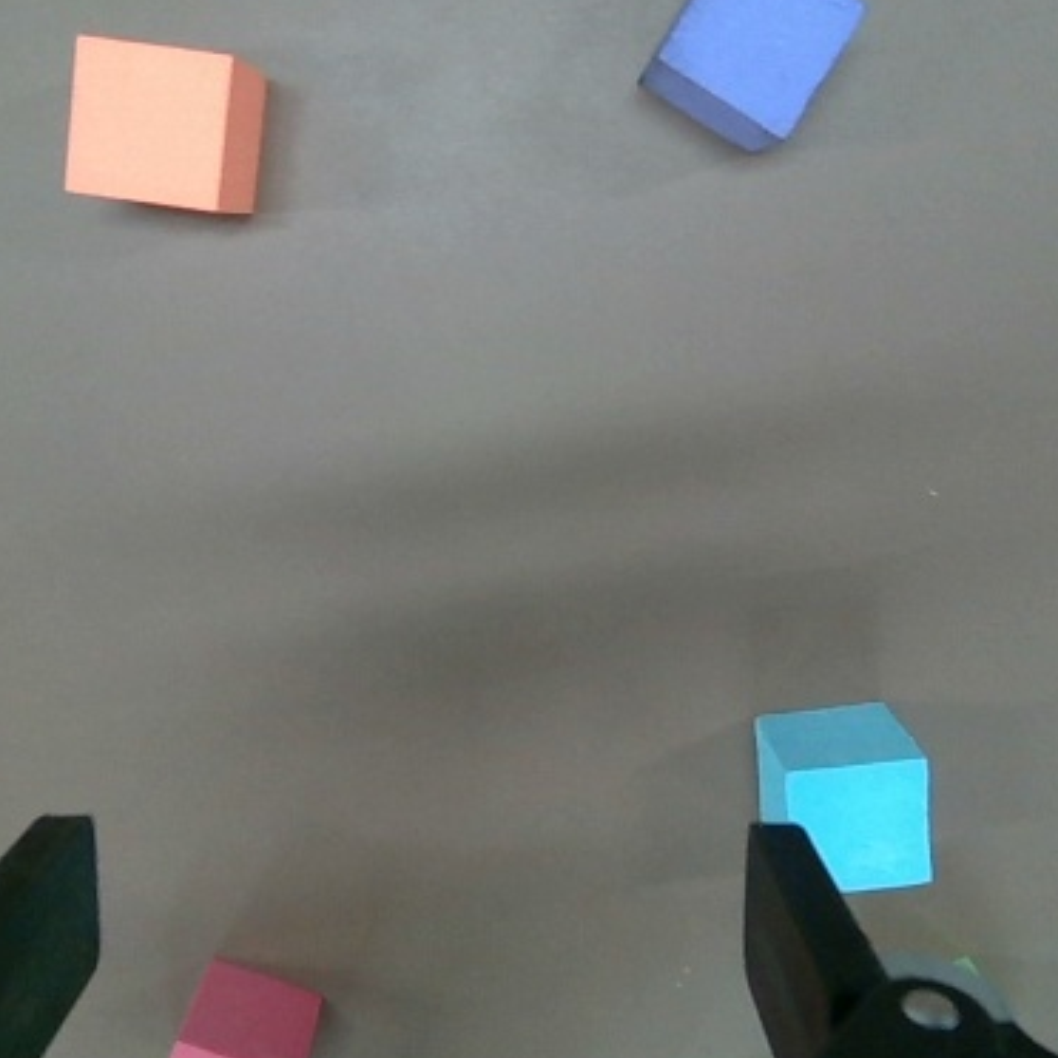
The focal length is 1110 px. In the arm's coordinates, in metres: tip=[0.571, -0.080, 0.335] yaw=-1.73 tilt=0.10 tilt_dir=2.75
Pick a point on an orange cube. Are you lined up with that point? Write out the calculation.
Orange cube: pixel (163, 123)
Where the gripper would land: (489, 429)
Gap right in the image ≈ -0.121 m
Gap up in the image ≈ 0.133 m
Image right, in the arm's axes = (cos(yaw), sin(yaw)) = (cos(-1.73), sin(-1.73)) = (-0.159, -0.987)
Image up, in the arm's axes = (-sin(yaw), cos(yaw)) = (0.987, -0.159)
Move = gap right × image right + gap up × image up = -0.121 × (-0.159, -0.987) + 0.133 × (0.987, -0.159) = (0.151, 0.098) m
Target = tip + move = (0.571, -0.080) + (0.151, 0.098) = (0.722, 0.018) m
Distance to move = √(0.151² + 0.098²) = 0.180 m
Lined up (within 0.02 m)? 0.180 ≥ 0.02, so no
